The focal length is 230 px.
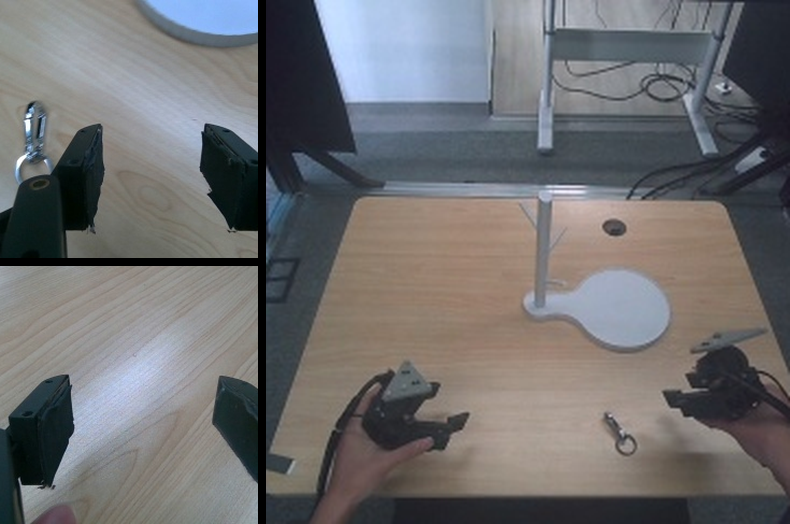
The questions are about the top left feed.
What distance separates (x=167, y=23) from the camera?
0.631ft

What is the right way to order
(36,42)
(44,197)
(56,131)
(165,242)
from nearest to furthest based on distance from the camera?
(44,197), (165,242), (56,131), (36,42)

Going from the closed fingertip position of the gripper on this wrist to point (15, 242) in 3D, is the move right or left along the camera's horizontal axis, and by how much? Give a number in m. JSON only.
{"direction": "left", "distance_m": 0.035}

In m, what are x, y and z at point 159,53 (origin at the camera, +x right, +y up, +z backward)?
(0.026, 0.064, -0.197)

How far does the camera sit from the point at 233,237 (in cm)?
16.0

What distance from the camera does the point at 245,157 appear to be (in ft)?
0.24

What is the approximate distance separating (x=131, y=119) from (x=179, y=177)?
0.06 metres

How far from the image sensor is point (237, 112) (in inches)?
7.09

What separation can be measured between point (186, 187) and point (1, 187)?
14.0 centimetres

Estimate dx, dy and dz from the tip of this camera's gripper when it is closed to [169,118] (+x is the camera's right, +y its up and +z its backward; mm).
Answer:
(21, 14, -70)

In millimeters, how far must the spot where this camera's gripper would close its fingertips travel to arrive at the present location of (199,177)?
77

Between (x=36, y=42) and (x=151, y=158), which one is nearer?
(x=151, y=158)

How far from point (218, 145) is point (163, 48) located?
0.13 meters

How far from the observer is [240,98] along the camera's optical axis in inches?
7.18

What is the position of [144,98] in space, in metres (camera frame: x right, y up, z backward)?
(0.013, 0.025, -0.188)

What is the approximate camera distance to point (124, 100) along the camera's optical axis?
0.620 ft

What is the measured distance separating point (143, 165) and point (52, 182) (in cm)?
11.1

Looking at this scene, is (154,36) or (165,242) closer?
(165,242)

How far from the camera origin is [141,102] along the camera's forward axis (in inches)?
7.37

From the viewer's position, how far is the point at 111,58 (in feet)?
0.65

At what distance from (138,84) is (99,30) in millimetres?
62

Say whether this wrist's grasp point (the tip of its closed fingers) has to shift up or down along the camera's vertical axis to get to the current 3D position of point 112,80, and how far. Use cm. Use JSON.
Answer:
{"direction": "up", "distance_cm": 4.7}

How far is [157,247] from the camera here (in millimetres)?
162

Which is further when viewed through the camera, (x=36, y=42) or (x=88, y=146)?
(x=36, y=42)

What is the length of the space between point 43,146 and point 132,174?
0.07 metres

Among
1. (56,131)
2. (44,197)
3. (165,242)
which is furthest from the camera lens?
(56,131)

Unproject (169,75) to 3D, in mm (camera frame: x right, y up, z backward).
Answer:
(33, 44, -191)
